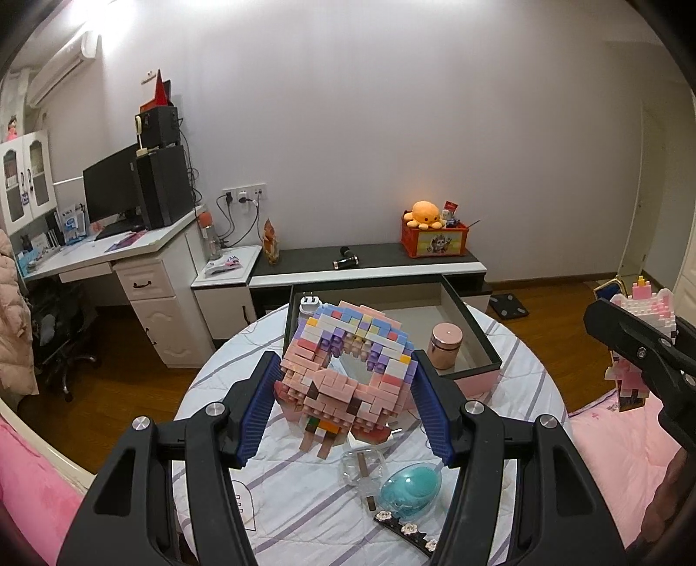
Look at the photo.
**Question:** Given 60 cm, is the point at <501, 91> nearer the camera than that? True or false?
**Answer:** false

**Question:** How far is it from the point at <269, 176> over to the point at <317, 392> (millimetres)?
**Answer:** 1377

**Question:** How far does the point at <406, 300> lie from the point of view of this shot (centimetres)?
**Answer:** 49.3

